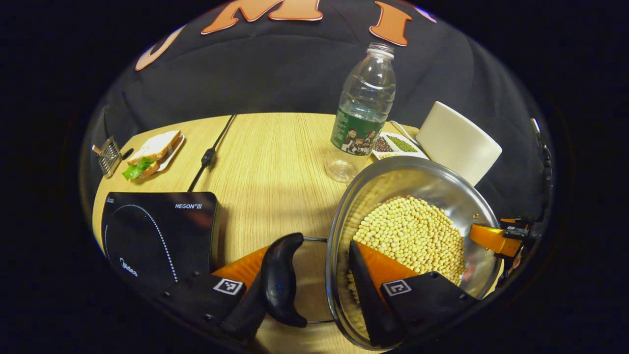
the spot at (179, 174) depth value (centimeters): 19.5
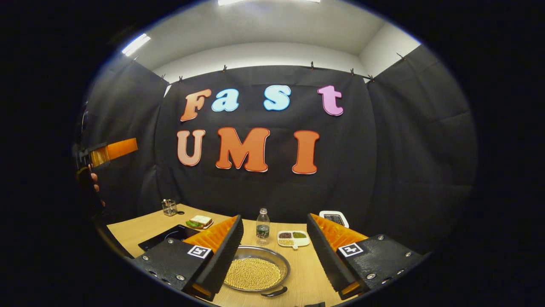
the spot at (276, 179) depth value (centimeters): 82.4
